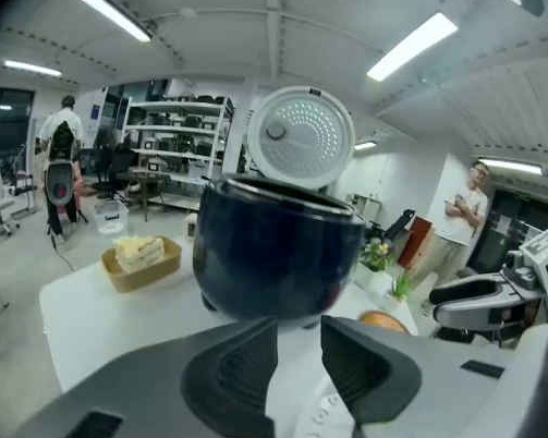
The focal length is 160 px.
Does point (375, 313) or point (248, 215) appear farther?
point (375, 313)

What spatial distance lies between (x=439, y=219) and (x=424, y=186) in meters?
0.790

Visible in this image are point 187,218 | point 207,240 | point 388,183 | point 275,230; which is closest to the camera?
point 275,230

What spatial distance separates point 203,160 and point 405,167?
4.160 meters

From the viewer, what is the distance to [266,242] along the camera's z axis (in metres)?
0.162

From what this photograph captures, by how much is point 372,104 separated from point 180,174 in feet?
12.424

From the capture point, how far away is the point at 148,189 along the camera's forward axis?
96.68 inches

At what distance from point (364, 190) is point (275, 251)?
524.4 cm

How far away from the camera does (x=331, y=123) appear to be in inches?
14.99

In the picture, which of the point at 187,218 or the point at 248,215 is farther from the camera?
the point at 187,218

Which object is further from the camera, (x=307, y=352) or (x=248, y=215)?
(x=307, y=352)

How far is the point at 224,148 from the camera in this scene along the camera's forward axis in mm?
2906

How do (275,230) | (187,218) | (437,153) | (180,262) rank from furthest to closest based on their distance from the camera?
(437,153), (187,218), (180,262), (275,230)

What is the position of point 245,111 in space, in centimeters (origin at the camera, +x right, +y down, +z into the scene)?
(-54.9, -193.7, 277.5)

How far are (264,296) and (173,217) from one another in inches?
110.55

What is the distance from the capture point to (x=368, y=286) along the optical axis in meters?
0.385

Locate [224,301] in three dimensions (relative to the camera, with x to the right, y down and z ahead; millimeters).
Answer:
(-65, 103, 192)

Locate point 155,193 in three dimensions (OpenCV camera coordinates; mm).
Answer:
(-1978, -458, 2522)

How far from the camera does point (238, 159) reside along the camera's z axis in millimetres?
3023

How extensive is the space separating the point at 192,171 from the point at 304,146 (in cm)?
274.7

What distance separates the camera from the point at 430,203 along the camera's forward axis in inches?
89.23

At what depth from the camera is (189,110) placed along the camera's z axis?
2611mm

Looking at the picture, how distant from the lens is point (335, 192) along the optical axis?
588.8cm
